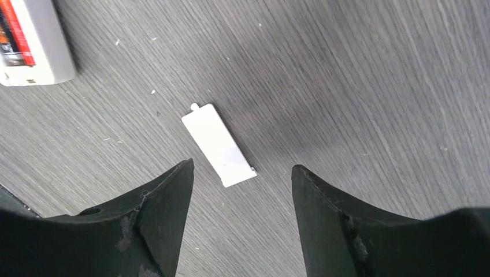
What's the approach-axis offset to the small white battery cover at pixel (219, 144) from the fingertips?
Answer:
Around 2.4cm
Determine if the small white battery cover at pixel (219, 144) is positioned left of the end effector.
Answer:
Yes
